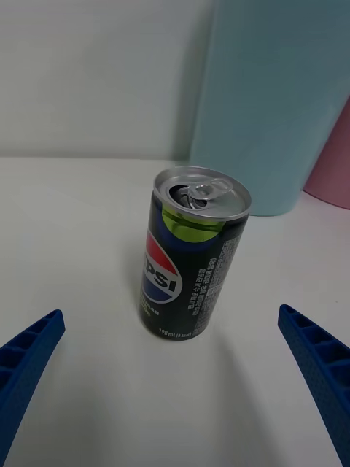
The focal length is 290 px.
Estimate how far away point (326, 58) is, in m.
0.239
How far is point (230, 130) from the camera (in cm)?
29.6
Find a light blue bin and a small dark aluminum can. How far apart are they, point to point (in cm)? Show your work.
Light blue bin: at (277, 95), depth ~ 26.1 cm
Small dark aluminum can: at (195, 255), depth ~ 14.4 cm
Gap across the image ~ 16.1 cm
Depth gap = 26.1 - 14.4 = 11.7 cm
Straight-line distance = sqrt(gap across the image**2 + depth gap**2) = sqrt(16.1**2 + 11.7**2) = 19.9 cm
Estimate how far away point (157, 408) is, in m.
0.154
